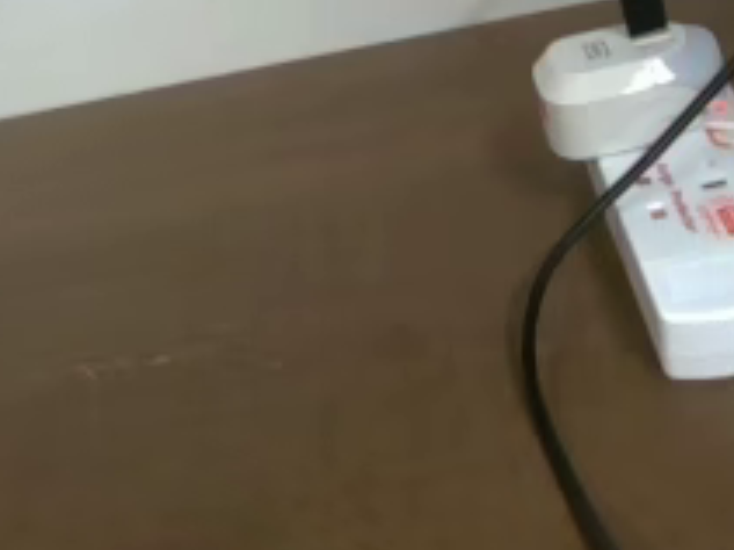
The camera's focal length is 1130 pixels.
The charger near (x=610, y=95) has a depth from the camera of 412 mm.
Depth-wise, the spot at (x=106, y=95) exceeds the spot at (x=707, y=228) by 258 mm.
The picture puts the spot at (x=551, y=482) at a depth of 332 mm.
In camera coordinates, the spot at (x=168, y=367) has a depth of 417 mm.
